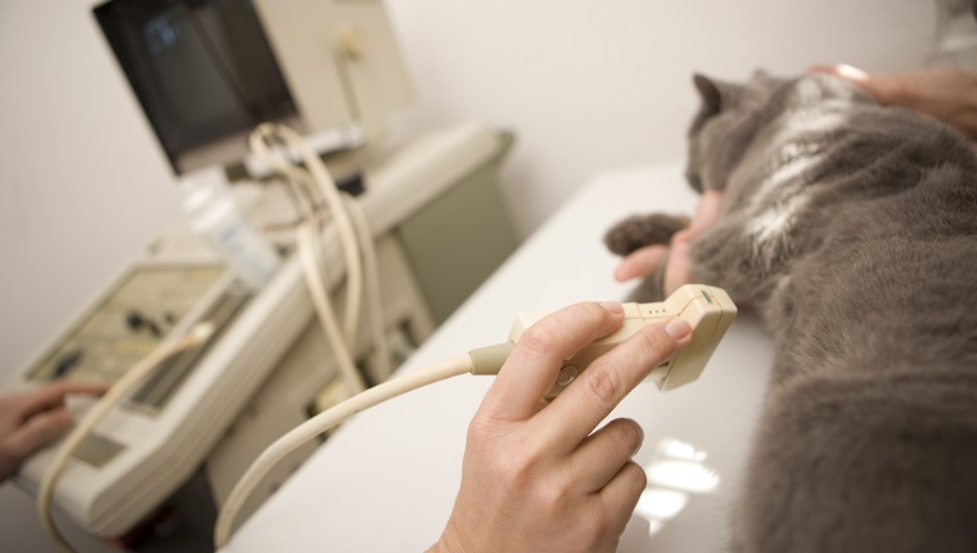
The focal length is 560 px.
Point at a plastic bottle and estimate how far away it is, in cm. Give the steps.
Pixel: (228, 226)
Endpoints: (190, 175), (268, 281)
Apparent size = √((268 − 190)² + (281 − 175)²) = 132 px
Real size ≈ 17.0 cm
Depth = focal length × real size / apparent size = 560 × 17.0 / 132 = 72.1 cm
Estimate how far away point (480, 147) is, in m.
1.022
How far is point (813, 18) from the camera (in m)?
0.819
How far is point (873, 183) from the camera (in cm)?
43.1
